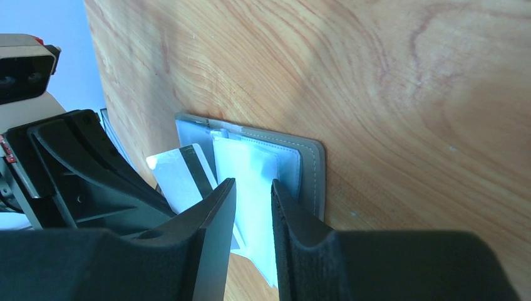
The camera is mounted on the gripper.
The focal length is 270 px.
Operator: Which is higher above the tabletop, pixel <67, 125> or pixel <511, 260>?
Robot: pixel <67, 125>
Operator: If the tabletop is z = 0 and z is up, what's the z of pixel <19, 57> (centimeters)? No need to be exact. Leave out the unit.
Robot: 10
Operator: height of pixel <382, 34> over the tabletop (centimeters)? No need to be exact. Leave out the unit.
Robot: 0
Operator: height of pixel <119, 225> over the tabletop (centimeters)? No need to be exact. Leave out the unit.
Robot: 7
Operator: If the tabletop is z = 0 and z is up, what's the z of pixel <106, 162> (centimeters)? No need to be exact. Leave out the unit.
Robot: 7
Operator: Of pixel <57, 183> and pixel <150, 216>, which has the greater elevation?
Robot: pixel <57, 183>
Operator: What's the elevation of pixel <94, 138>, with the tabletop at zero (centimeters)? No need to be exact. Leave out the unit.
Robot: 7
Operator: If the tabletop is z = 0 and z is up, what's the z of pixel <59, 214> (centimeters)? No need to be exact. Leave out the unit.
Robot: 11
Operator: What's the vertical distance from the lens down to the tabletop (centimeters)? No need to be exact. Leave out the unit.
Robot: 9
